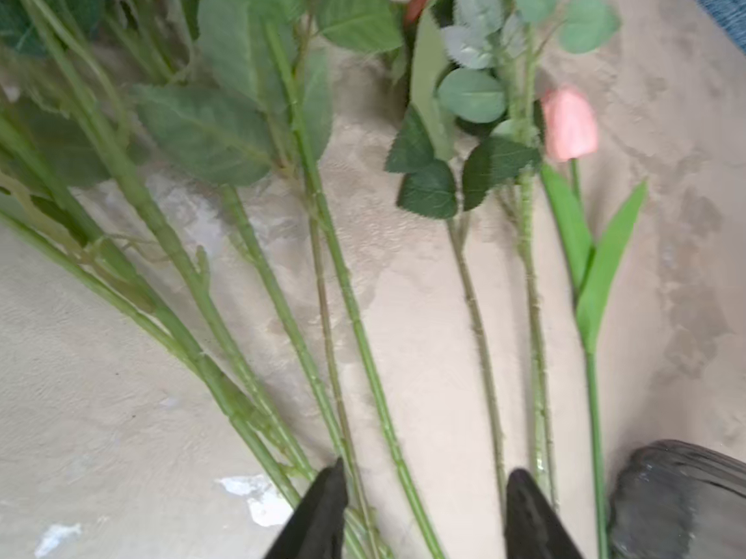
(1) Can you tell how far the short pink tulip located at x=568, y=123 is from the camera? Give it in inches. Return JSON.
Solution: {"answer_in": 10.3}
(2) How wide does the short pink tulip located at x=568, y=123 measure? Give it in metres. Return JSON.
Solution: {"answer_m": 0.030}
